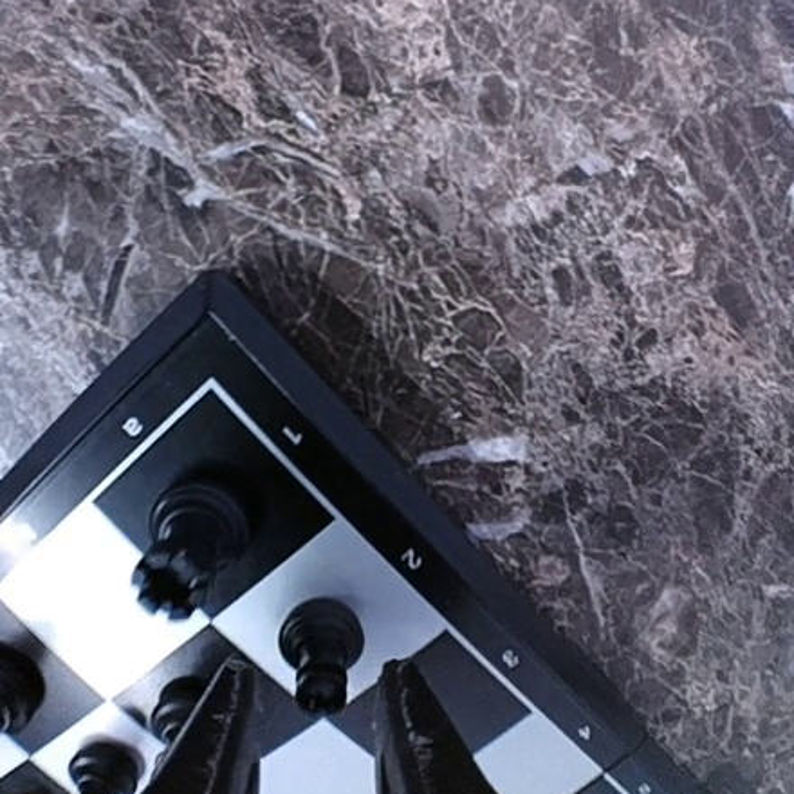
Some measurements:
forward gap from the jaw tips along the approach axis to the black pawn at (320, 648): 0.8 centimeters.
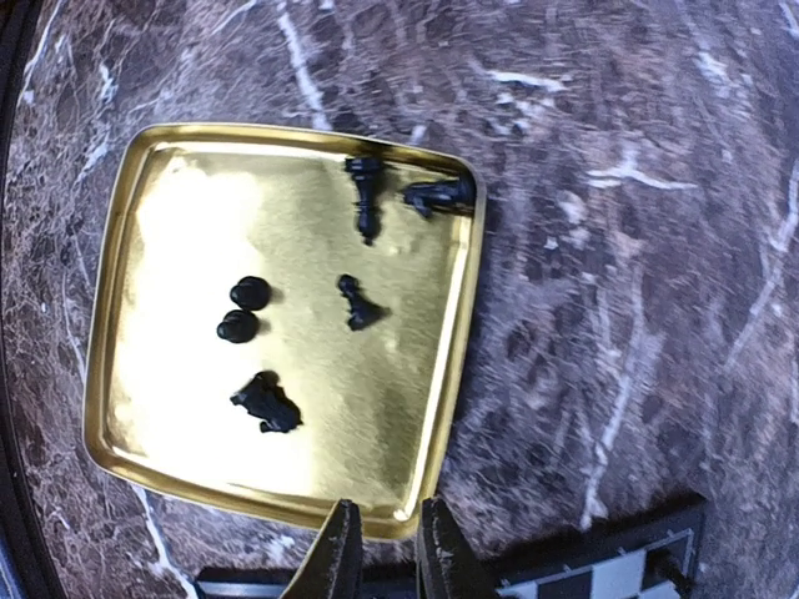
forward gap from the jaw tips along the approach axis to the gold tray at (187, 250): 11.7 centimeters.
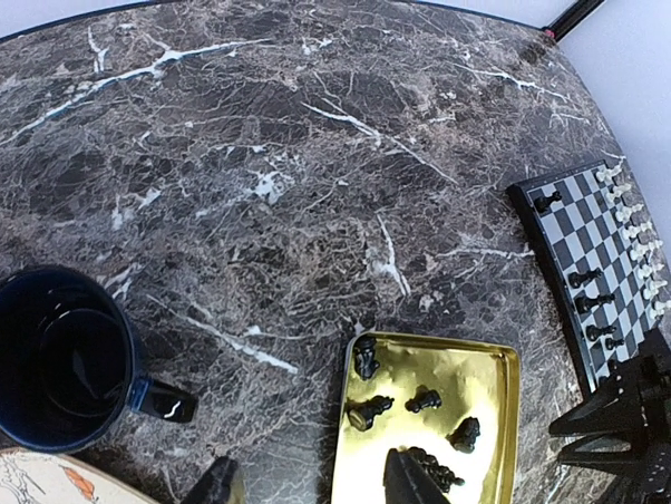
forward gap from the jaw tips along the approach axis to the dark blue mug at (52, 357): 10.5 centimeters.
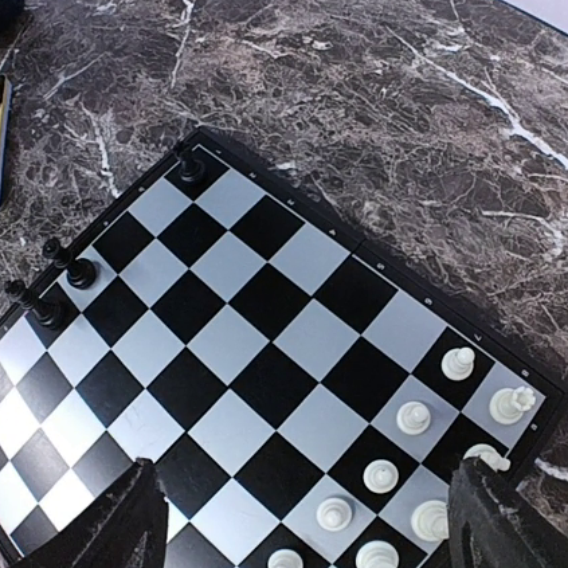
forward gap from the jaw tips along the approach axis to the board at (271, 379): 11.0 centimeters.
